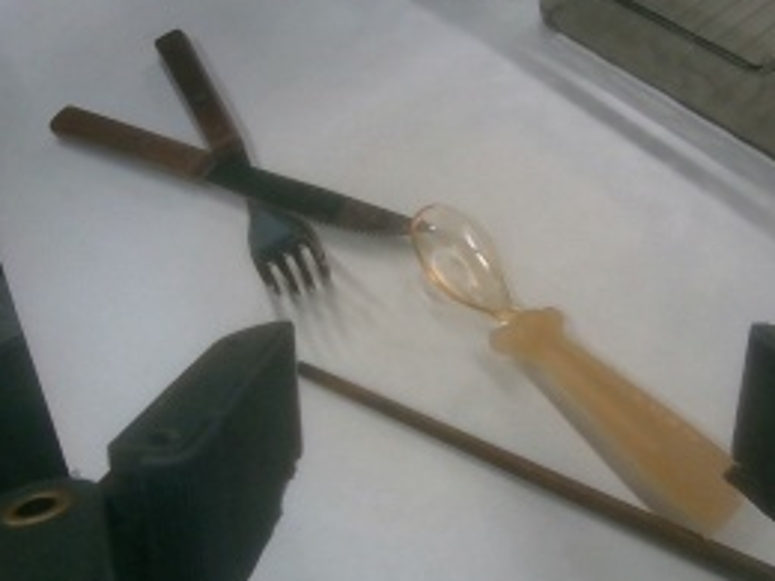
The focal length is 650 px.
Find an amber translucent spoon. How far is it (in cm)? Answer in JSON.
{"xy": [666, 460], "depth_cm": 17.2}
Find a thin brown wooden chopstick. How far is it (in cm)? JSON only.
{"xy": [728, 561], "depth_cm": 15.9}
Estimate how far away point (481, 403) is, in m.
0.194
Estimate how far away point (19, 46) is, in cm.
35.3
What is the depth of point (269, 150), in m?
0.272
